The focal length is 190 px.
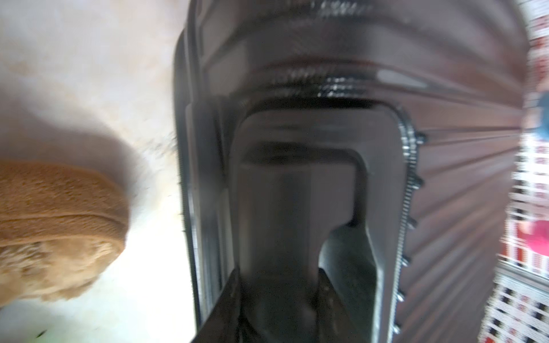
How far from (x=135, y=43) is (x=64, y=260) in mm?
209

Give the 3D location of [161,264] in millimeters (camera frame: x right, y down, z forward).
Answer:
(-157, 123, 264)

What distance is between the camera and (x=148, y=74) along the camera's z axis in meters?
0.225

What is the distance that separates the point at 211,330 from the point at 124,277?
26.9cm

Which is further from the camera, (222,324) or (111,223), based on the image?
(111,223)

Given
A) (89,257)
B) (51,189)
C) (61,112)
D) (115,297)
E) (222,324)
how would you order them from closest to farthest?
(222,324) < (51,189) < (89,257) < (61,112) < (115,297)

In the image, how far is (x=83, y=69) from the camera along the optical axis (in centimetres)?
19.8

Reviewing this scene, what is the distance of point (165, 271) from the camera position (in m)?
0.268

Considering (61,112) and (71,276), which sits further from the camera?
(61,112)

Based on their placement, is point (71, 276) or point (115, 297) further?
point (115, 297)

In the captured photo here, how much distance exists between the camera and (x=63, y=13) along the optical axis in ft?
0.610

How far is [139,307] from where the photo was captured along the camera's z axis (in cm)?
25.9

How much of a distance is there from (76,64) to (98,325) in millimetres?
289

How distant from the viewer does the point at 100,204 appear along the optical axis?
164 millimetres

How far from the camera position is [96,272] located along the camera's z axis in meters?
0.181

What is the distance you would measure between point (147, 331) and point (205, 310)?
0.227 metres

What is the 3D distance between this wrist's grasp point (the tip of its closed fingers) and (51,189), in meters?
0.179

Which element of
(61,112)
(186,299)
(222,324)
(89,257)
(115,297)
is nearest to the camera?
(222,324)

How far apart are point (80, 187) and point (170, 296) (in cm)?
19.9

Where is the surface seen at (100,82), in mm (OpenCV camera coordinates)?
(-188, -87, 205)

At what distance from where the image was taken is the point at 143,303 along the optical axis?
0.857 ft

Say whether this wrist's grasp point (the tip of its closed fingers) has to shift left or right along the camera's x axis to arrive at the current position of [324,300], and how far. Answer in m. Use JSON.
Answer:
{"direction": "right", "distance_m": 0.018}

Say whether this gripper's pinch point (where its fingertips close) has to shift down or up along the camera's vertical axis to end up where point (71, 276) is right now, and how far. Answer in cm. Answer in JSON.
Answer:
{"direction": "down", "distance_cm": 3.6}

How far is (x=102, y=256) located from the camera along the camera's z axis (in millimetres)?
173

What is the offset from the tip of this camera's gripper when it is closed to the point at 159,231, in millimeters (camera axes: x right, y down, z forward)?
(-155, 27, 161)

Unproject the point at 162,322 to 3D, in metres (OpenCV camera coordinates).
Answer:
(-0.164, 0.208, 0.278)
